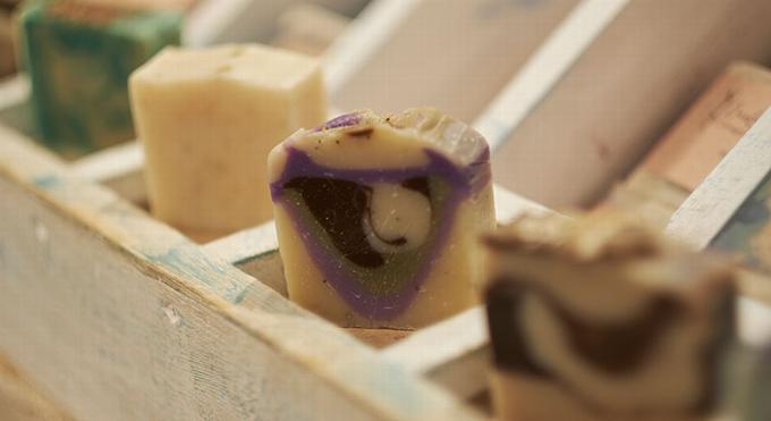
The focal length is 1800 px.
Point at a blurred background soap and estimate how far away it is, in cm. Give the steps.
Pixel: (219, 131)
Edges: (162, 219), (271, 49)
Size in the image = sqrt((271 - 162)**2 + (219 - 49)**2) = 202 px
Physical size ~ 7.2 cm
Distance from the camera = focal length * physical size / size in the image = 1800 * 7.2 / 202 = 64.2 cm
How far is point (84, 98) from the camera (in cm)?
75.1
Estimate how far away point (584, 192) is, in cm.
66.9
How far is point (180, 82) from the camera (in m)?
0.631
